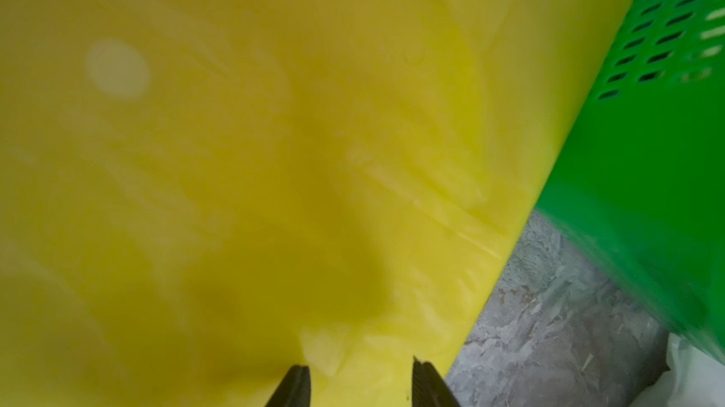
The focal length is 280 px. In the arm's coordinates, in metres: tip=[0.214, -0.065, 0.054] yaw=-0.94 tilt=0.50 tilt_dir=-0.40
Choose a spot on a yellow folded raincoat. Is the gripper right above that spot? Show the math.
Yellow folded raincoat: pixel (226, 130)
Going straight down, the gripper lands at: (349, 347)
Error right in the picture ≈ -0.034 m
Error up in the picture ≈ 0.074 m
Picture right, in the arm's axes = (cos(yaw), sin(yaw)) = (cos(-0.94), sin(-0.94)) = (0.590, -0.808)
Picture up, in the arm's axes = (-sin(yaw), cos(yaw)) = (0.808, 0.590)
Move = error right · picture right + error up · picture up = -0.034 · (0.590, -0.808) + 0.074 · (0.808, 0.590) = (0.040, 0.071) m
New position = tip + move = (0.214, -0.065) + (0.040, 0.071) = (0.254, 0.006) m
Distance to move = √(0.040² + 0.071²) = 0.081 m
Lined up (within 0.02 m)? 0.081 ≥ 0.02, so no
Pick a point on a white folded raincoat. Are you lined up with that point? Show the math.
White folded raincoat: pixel (684, 401)
Going straight down, the gripper lands at: (349, 347)
Error right in the picture ≈ 0.354 m
Error up in the picture ≈ -0.166 m
Picture right, in the arm's axes = (cos(yaw), sin(yaw)) = (cos(-0.94), sin(-0.94)) = (0.590, -0.808)
Picture up, in the arm's axes = (-sin(yaw), cos(yaw)) = (0.808, 0.590)
Move = error right · picture right + error up · picture up = 0.354 · (0.590, -0.808) + (-0.166) · (0.808, 0.590) = (0.075, -0.384) m
New position = tip + move = (0.214, -0.065) + (0.075, -0.384) = (0.289, -0.449) m
Distance to move = √(0.075² + (-0.384)²) = 0.391 m
Lined up (within 0.02 m)? 0.391 ≥ 0.02, so no
